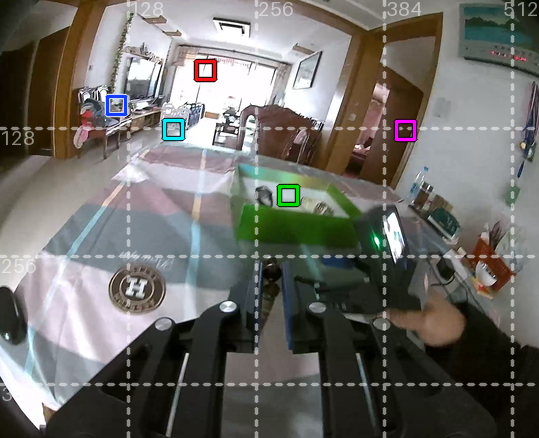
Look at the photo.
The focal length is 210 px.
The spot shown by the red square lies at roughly 4.56 meters from the camera.
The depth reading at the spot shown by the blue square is 2.49 meters.
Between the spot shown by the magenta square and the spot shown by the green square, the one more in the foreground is the spot shown by the green square.
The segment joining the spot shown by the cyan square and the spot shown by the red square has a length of 2.12 meters.
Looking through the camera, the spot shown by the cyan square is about 4.14 meters away.
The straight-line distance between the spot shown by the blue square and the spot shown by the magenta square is 4.81 meters.
